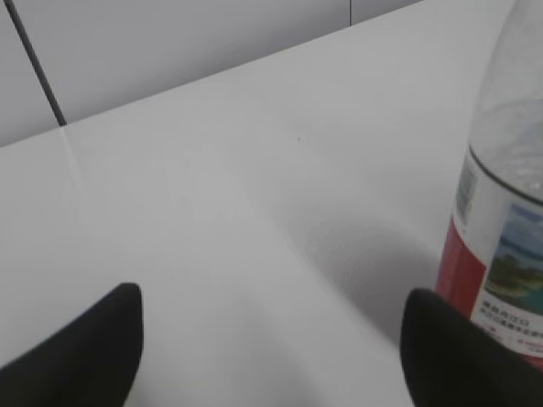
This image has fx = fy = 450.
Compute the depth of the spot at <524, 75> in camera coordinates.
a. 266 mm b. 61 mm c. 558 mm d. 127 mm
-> d
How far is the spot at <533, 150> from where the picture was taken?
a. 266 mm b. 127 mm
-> b
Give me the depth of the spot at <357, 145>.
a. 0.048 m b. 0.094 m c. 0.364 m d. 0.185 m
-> c
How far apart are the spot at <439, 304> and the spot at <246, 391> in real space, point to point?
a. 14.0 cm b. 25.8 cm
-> a
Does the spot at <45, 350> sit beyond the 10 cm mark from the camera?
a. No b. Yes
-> a
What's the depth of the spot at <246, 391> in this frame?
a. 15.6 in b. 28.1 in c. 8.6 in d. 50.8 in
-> c
